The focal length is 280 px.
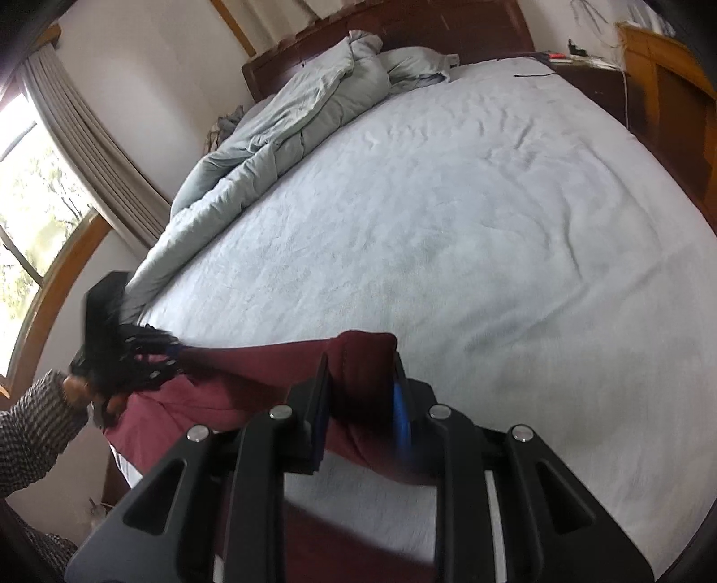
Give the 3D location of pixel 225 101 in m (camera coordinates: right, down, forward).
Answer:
(-1.146, -1.635, 1.664)

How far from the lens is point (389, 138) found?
28.17 inches

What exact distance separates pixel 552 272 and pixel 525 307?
5.7 centimetres

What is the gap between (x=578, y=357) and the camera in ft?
0.627

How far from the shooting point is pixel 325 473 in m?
0.241

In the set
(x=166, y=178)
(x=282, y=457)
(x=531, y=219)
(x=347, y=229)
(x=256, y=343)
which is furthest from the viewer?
(x=166, y=178)

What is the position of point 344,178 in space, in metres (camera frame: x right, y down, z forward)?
(-0.048, -0.307, 0.667)

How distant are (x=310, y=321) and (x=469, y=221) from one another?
27.0 cm

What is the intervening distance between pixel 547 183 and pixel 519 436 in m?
0.419

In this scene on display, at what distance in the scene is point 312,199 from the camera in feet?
2.214

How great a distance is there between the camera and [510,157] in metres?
0.409

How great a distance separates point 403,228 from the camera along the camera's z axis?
0.429m

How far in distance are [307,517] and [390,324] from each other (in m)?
0.240

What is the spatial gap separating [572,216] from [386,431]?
35.2cm

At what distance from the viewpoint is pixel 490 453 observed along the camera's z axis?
62 mm

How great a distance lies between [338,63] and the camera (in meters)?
0.881

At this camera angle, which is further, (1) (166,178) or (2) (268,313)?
(1) (166,178)

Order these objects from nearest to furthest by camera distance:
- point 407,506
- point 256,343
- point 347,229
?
point 407,506 < point 256,343 < point 347,229

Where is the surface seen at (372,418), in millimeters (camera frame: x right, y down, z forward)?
(4, 52, 112)

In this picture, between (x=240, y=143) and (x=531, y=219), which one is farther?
(x=240, y=143)

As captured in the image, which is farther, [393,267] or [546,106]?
[546,106]

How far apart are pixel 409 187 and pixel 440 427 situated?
0.502 metres

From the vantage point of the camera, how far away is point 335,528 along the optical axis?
197 millimetres
